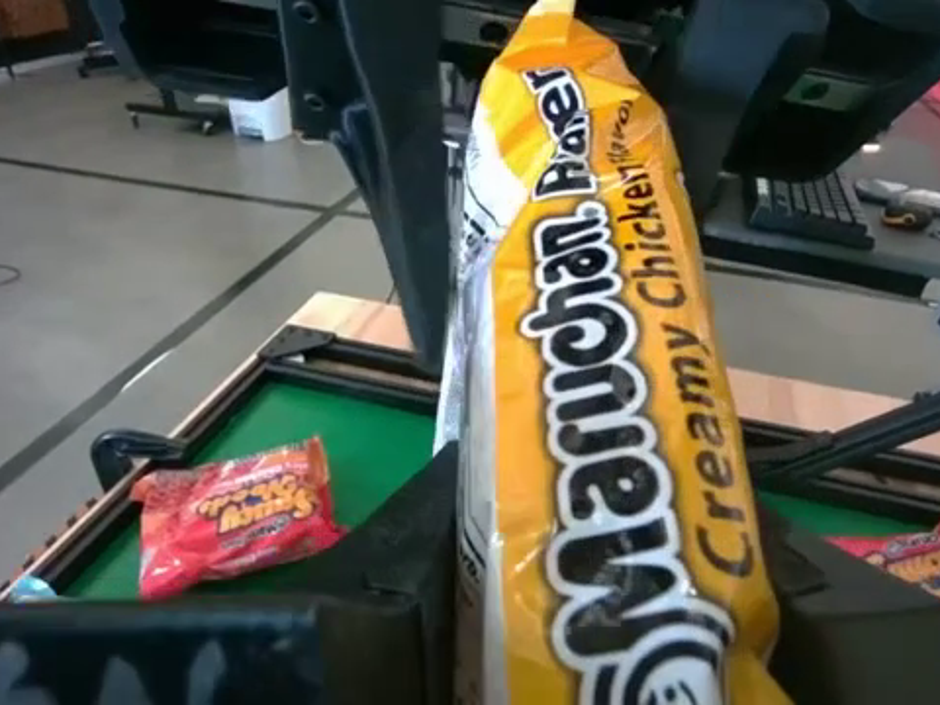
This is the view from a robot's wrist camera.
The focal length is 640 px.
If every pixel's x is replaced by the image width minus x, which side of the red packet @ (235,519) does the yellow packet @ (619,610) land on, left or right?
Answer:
left
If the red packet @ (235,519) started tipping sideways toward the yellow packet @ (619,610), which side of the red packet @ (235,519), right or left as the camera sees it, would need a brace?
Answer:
right
